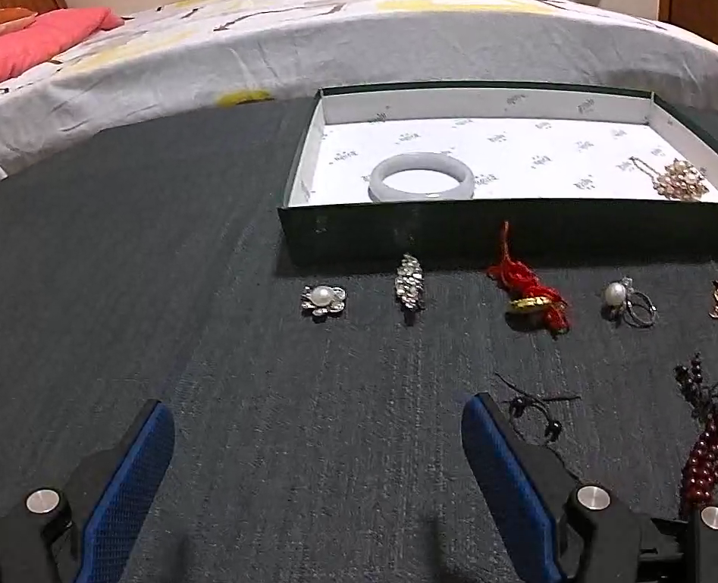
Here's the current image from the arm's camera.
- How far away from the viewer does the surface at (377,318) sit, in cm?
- 21.4 cm
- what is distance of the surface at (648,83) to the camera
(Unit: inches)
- 20.6 in
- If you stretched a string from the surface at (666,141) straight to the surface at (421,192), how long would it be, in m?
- 0.263 m
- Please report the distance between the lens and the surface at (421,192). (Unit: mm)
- 292 mm
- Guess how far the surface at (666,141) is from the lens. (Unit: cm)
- 34.6 cm
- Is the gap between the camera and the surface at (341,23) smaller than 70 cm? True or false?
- True
